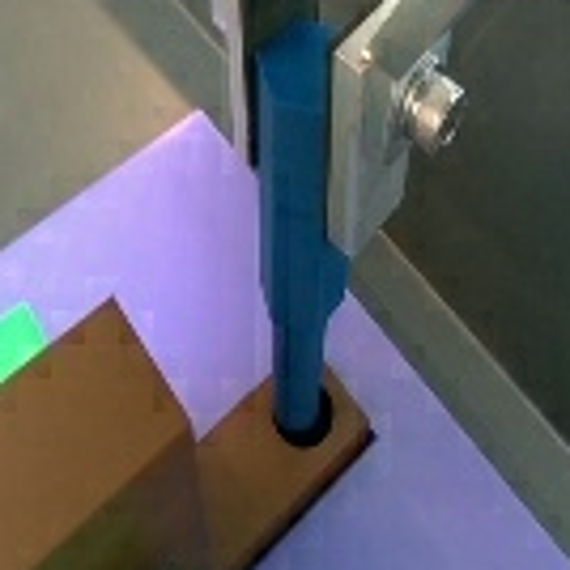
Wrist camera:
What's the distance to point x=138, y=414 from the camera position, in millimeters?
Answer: Maybe 130 mm.
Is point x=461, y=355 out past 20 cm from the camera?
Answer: yes
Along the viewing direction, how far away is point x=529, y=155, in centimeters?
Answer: Estimated at 25.8 cm.
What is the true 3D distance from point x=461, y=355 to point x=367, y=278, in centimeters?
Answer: Estimated: 5.0 cm.
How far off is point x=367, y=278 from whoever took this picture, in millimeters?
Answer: 310 mm.
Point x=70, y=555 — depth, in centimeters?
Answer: Point x=70, y=555 sits about 12.3 cm away.
